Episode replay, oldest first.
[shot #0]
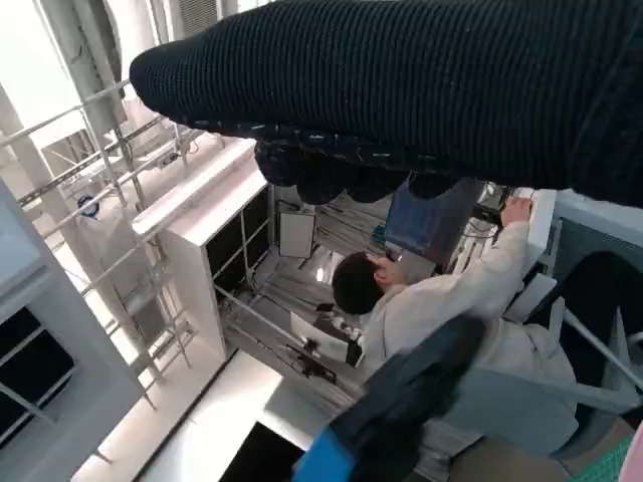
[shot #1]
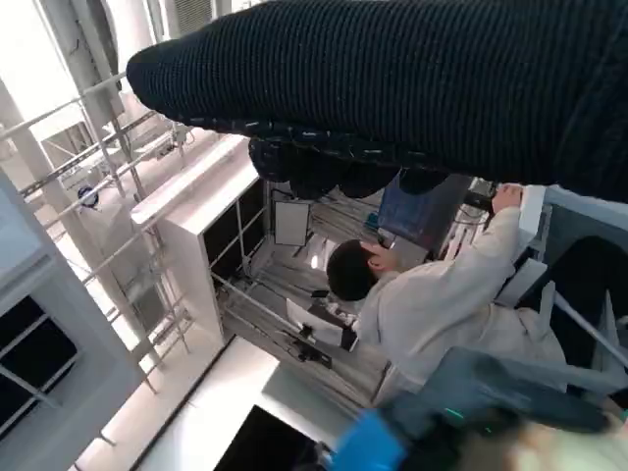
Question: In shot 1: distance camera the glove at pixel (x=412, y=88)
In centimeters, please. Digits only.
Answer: 6.4

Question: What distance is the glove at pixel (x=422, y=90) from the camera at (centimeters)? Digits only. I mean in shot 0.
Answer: 6.2

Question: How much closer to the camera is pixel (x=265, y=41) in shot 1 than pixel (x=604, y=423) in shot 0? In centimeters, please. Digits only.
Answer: 95.8

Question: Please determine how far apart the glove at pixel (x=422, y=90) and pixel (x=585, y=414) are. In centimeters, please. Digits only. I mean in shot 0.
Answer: 126.1

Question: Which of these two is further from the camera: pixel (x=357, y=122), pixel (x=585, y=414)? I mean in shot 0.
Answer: pixel (x=585, y=414)

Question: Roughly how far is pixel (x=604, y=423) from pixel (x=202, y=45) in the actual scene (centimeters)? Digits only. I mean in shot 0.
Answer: 131.2

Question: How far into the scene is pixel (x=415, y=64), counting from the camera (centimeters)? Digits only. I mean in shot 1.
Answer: 6.3

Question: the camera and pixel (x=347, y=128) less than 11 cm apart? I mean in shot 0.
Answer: Yes.

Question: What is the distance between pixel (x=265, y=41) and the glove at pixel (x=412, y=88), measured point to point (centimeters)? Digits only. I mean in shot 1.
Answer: 2.8

